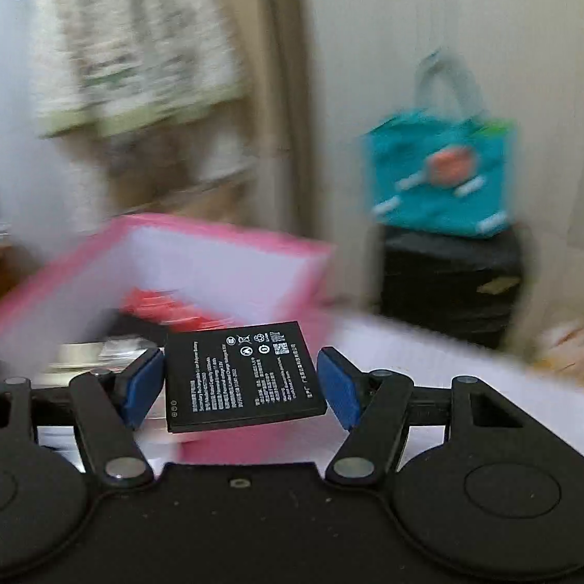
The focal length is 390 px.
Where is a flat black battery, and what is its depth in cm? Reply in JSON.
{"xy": [244, 377], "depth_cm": 12.3}
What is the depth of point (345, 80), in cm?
82.1
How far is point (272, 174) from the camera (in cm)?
123.7
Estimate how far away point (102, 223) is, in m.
0.999
